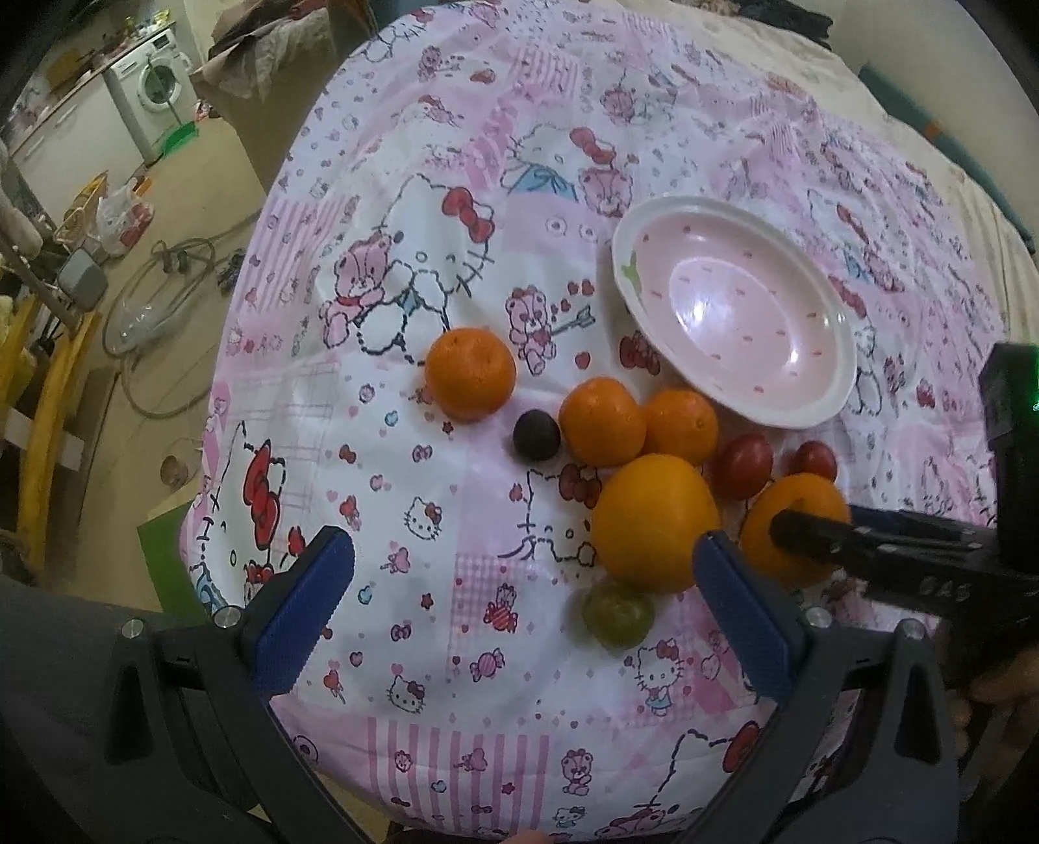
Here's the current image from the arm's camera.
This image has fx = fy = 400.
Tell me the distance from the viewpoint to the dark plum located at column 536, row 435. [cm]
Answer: 19.0cm
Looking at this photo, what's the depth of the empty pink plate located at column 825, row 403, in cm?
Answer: 20.2cm
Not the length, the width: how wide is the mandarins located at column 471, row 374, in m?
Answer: 0.044m
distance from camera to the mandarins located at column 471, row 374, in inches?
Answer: 7.1in
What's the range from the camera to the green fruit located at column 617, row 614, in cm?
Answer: 15.1cm
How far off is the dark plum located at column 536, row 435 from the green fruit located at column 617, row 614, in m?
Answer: 0.090m
